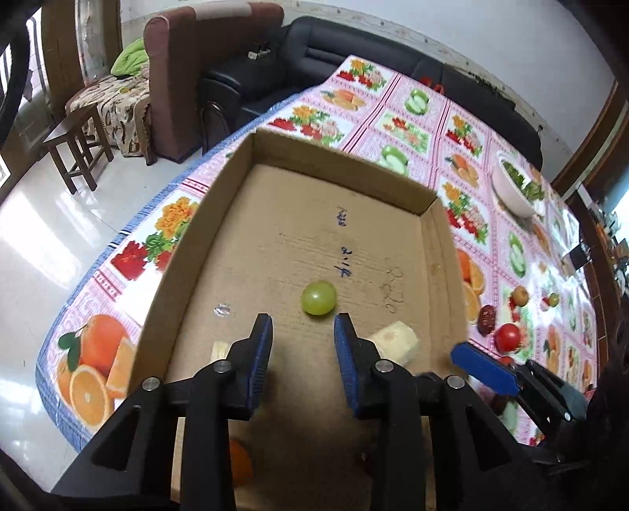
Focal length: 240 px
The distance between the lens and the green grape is 15 centimeters.
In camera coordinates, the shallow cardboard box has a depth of 20 centimeters.
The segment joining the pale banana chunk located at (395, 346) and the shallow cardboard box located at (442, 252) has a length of 11 centimeters.
